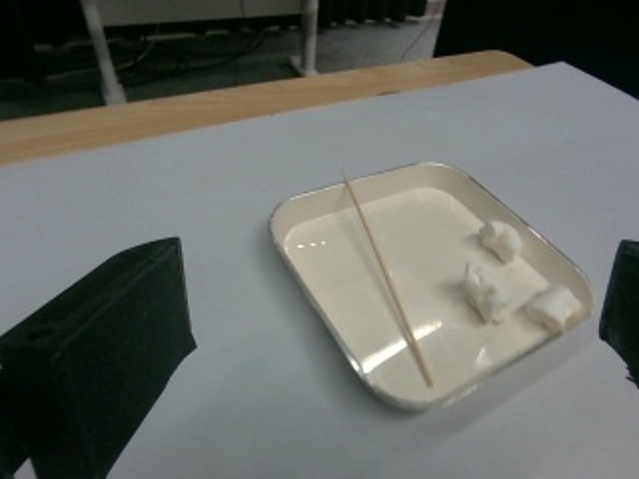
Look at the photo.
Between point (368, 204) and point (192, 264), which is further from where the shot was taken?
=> point (368, 204)
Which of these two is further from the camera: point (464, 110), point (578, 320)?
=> point (464, 110)
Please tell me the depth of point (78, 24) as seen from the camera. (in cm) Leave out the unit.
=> 166.4
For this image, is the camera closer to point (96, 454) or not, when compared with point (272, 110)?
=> yes
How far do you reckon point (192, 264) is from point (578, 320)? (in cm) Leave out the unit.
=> 21.4
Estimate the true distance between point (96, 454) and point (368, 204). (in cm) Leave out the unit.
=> 24.5
